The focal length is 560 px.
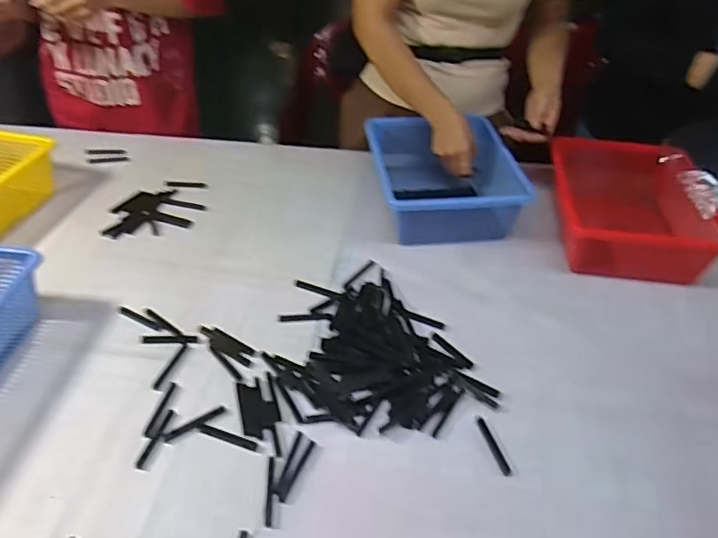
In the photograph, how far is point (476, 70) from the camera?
3.630 ft

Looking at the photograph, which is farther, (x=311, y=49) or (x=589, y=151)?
(x=311, y=49)

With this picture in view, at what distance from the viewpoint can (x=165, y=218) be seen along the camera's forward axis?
39.79 inches

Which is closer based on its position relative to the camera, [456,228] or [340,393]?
[340,393]

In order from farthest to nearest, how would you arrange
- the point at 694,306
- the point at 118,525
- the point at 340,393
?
1. the point at 694,306
2. the point at 340,393
3. the point at 118,525

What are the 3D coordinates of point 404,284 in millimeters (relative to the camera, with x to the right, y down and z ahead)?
(74, 25, 909)

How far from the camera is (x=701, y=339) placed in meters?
0.821

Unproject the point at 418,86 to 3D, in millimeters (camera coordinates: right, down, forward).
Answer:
(111, -338, 1037)

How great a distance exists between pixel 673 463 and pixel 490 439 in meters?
0.205

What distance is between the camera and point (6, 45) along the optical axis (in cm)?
168.4

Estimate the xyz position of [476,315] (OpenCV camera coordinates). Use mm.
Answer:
(180, 71, 855)

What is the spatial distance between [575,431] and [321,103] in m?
1.497

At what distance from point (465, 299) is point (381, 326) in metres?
0.170

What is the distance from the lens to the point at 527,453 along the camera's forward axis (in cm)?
63.7

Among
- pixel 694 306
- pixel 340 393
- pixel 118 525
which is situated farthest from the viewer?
pixel 694 306

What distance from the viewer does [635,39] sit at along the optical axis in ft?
3.666

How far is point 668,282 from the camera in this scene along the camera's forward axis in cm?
88.5

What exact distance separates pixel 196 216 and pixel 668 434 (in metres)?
0.813

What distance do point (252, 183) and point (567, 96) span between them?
71.4 cm

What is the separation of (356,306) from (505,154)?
0.410 m

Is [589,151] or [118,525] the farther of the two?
[589,151]

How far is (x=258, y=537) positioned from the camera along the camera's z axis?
22.45 inches

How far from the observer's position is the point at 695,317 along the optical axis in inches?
33.11
